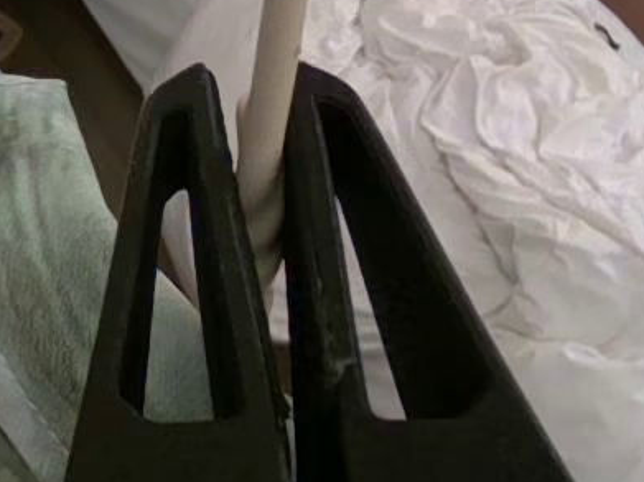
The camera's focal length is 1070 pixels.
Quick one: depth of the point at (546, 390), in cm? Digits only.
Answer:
134.2
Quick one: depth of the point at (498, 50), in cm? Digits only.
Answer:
164.5
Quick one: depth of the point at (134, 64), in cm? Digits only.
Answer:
180.0
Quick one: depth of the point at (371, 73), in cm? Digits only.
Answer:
151.0
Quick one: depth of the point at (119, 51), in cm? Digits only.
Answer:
182.1
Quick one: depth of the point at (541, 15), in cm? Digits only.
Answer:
178.1
